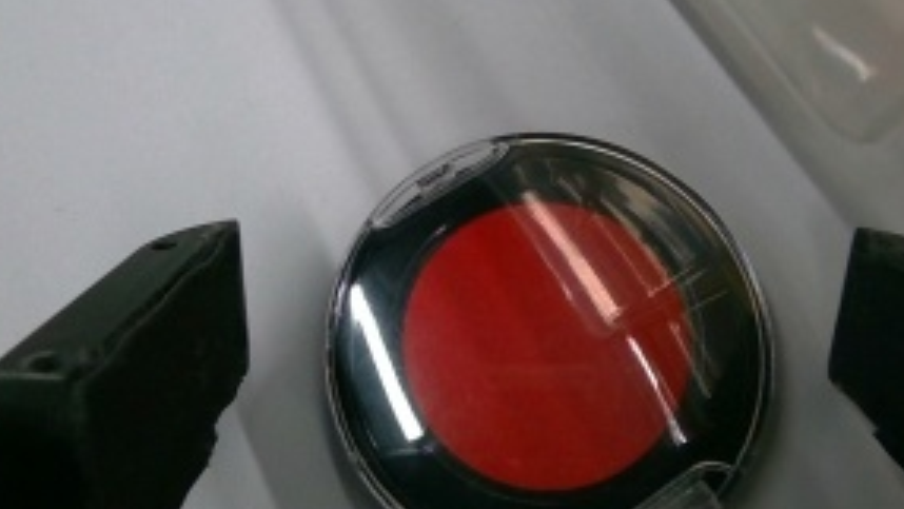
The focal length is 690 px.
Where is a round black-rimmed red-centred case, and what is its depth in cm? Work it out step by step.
Pixel: (551, 371)
Edges: (327, 354), (769, 354)
Size in pixels = 769 - 327 = 442 px
Actual size ≈ 6.1 cm
Distance from the camera = focal length · actual size / size in pixels = 690 · 6.1 / 442 = 9.5 cm
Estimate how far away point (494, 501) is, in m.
0.089
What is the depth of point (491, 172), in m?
0.105
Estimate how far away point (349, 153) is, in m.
0.116
